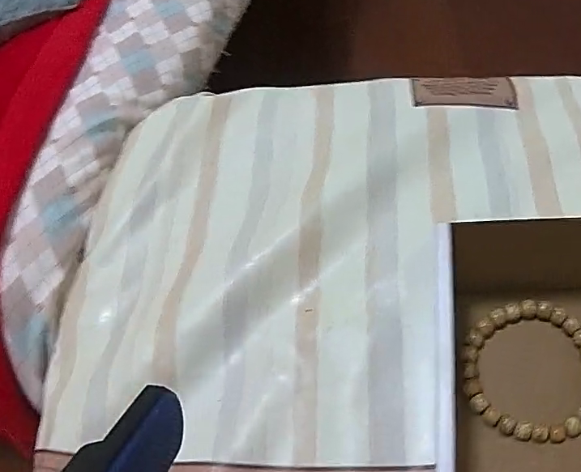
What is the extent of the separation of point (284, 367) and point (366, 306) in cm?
5.7

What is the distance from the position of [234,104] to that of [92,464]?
0.335 m

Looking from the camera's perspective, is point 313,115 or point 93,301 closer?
point 93,301

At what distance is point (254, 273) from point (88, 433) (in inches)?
5.63

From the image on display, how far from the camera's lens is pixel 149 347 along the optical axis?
28.7 cm

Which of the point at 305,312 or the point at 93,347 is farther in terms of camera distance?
the point at 93,347

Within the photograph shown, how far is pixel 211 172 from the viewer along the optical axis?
349 millimetres

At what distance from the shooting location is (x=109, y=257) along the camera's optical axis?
333 millimetres

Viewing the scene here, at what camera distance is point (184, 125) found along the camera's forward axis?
1.251ft

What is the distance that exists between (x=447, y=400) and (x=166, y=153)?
11.07 inches

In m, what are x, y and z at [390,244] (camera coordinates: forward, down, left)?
(0.284, 0.005, -0.058)

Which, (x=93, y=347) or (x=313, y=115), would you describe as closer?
(x=93, y=347)

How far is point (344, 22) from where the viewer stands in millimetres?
1152

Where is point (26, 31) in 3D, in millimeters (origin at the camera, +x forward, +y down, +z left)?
(481, -230, 314)

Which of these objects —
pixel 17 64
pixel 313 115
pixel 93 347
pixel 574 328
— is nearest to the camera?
pixel 574 328

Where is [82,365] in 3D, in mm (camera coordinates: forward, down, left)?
(294, 81, 137)

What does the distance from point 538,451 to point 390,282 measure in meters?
0.122

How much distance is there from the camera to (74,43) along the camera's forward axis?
1.450ft

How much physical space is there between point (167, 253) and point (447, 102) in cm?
21.7

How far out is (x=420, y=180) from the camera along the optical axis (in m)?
0.301

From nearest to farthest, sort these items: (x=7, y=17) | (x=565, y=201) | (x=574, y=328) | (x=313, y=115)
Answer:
(x=574, y=328)
(x=565, y=201)
(x=313, y=115)
(x=7, y=17)

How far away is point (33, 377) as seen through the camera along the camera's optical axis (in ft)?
1.033

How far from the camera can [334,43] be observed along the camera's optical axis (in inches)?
43.79
